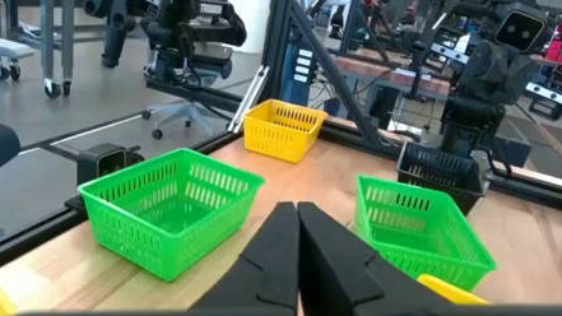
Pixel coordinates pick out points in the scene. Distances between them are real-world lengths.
straight-line distance pixel (66, 247) to pixel (36, 36): 386.3 cm
distance between pixel (519, 219) and pixel (110, 177): 57.9 cm
pixel (221, 235)–pixel (393, 195) distance: 22.3 cm
pixel (110, 177) depth estimate: 38.8 cm
depth reading for pixel (393, 195): 50.8 cm
